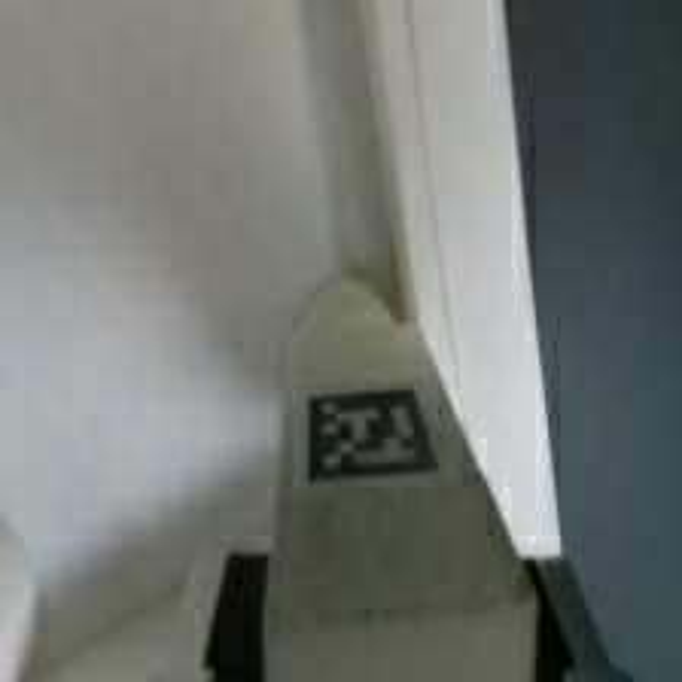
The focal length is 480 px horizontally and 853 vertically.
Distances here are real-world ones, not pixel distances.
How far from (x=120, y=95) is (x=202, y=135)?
0.069 ft

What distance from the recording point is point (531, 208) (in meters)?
0.145

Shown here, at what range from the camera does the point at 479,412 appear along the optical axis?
12.1 centimetres

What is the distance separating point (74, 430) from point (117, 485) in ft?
0.047

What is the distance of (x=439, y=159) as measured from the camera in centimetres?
11.1

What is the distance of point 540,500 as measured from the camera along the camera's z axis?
0.417 ft

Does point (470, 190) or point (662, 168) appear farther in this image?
point (662, 168)

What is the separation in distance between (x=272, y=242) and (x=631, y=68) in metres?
0.110

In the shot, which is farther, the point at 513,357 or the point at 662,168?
the point at 662,168

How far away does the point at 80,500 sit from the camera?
0.140 m

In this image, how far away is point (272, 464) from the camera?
14.5 centimetres

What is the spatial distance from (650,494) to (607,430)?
0.073 ft

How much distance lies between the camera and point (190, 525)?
14.4cm

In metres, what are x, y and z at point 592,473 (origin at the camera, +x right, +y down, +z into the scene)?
(0.081, 0.026, 0.160)

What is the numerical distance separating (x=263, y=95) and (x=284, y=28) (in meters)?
0.011

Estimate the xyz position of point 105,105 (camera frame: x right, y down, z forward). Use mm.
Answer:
(-63, -34, 126)

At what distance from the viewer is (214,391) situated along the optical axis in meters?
0.140

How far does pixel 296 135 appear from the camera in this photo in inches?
5.20

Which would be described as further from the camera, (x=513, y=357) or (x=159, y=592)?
(x=159, y=592)

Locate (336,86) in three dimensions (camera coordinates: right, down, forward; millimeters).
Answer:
(-3, -38, 131)
